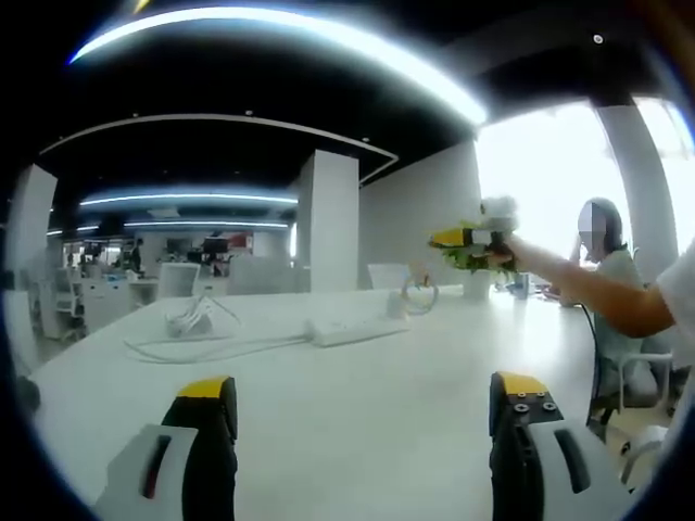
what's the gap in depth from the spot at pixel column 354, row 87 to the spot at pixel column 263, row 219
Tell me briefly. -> About 2.93 m.
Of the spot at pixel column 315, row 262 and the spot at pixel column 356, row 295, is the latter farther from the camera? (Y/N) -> N.
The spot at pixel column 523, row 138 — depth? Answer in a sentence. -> That's 1.57 m.
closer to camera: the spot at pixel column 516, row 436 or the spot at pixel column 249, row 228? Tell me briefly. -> The spot at pixel column 516, row 436, I think.
